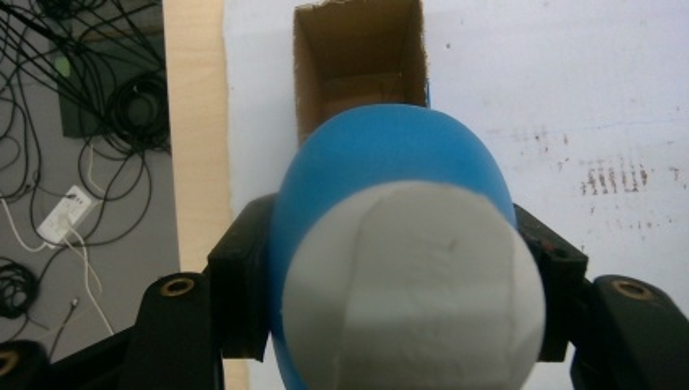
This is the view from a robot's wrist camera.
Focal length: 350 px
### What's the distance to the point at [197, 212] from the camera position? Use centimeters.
46.8 cm

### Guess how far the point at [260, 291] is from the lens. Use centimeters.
7.7 cm

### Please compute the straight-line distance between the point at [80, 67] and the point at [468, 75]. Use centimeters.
131.8 cm

